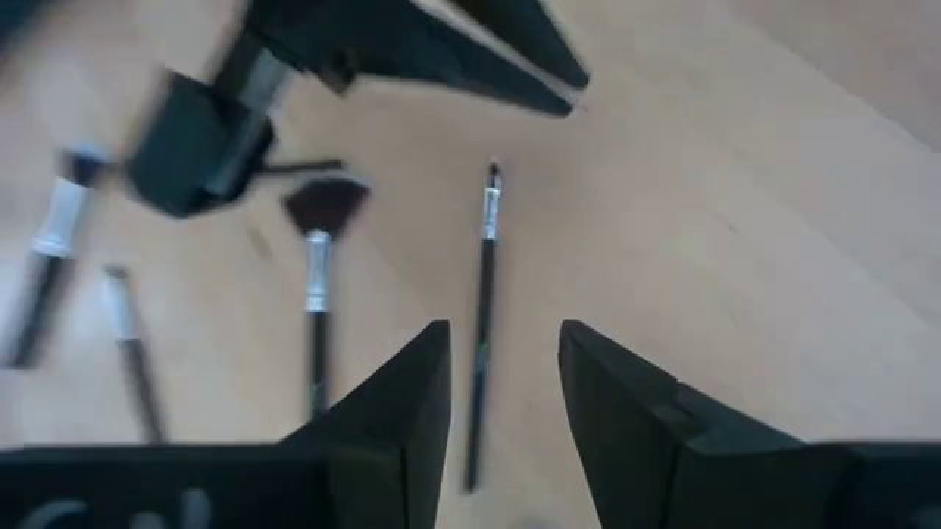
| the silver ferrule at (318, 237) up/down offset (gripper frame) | Down: 2.2 centimetres. |
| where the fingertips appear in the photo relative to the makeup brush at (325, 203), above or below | Below. |
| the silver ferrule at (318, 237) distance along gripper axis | 15.4 centimetres. |
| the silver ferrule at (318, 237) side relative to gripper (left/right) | Left. |
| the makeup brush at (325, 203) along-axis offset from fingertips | 16.5 centimetres. |
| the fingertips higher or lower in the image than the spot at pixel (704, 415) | Higher. |
